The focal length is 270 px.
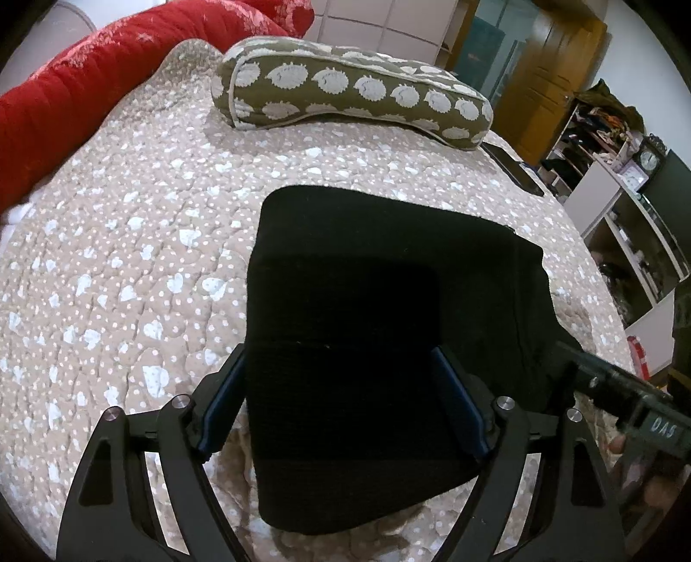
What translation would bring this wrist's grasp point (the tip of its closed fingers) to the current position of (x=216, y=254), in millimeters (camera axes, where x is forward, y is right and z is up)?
(27, -80, 53)

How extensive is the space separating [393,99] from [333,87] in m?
0.080

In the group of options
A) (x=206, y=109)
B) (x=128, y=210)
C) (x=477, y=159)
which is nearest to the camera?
(x=128, y=210)

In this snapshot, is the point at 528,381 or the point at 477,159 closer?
the point at 528,381

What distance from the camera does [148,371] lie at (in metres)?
0.108

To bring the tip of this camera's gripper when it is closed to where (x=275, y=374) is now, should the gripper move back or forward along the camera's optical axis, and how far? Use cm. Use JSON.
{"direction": "back", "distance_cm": 4.2}

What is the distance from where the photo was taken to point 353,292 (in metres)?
0.111

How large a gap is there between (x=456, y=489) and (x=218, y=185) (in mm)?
277

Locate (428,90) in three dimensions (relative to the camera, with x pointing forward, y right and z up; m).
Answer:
(0.278, 0.117, 0.261)

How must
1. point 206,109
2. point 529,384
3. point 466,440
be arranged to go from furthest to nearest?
1. point 206,109
2. point 529,384
3. point 466,440

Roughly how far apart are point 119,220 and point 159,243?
0.194 feet

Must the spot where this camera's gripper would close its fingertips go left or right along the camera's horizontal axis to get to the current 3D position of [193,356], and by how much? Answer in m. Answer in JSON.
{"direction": "left", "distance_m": 0.077}

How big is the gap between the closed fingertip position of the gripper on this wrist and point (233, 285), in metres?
0.074

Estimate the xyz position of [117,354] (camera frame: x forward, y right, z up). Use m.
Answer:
(0.107, -0.127, -0.040)

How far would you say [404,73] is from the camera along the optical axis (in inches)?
10.66

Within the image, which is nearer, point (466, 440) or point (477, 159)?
point (466, 440)

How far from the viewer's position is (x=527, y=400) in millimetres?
117

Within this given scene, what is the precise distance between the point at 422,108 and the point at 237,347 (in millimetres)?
356

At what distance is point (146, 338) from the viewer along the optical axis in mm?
117

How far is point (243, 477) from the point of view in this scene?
0.304 feet

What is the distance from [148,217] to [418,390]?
21.7 cm

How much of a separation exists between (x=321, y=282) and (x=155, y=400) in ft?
0.346

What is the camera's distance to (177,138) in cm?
24.5

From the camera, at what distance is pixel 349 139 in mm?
285

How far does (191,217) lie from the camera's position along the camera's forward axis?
0.173 meters

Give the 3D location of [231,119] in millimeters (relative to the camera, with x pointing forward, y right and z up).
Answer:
(265, -137, 203)
